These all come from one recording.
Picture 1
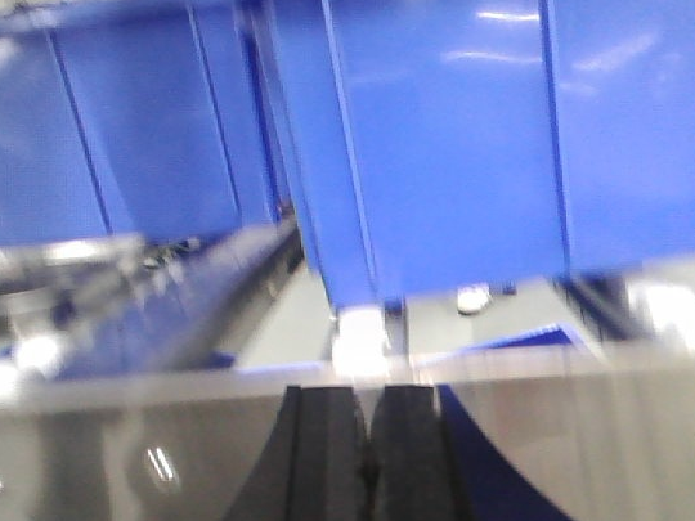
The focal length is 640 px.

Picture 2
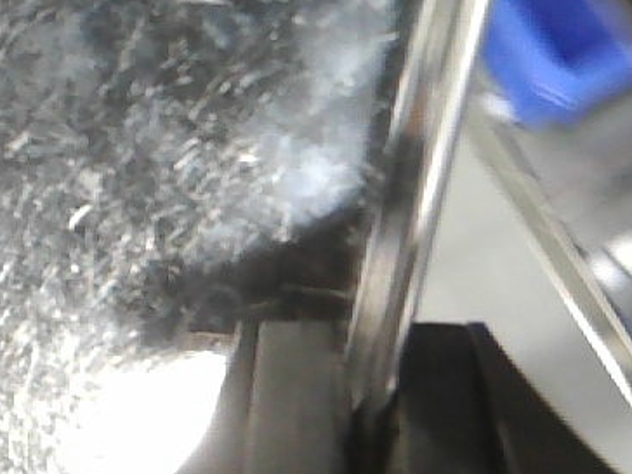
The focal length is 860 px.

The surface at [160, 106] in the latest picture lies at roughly 5.3 inches from the camera.
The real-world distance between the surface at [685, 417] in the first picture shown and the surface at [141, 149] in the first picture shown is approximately 16.3 inches.
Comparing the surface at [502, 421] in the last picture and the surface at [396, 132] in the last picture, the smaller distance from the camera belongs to the surface at [502, 421] in the last picture.
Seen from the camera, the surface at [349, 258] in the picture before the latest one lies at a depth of 13.0 inches.
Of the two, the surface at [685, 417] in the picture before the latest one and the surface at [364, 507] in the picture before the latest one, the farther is the surface at [685, 417] in the picture before the latest one.
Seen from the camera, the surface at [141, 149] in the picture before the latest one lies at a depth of 19.6 inches.
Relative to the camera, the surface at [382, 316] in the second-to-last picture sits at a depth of 14.0 inches.
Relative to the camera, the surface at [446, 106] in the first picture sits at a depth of 12.0 inches.
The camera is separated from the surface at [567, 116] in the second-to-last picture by 11.9 inches.
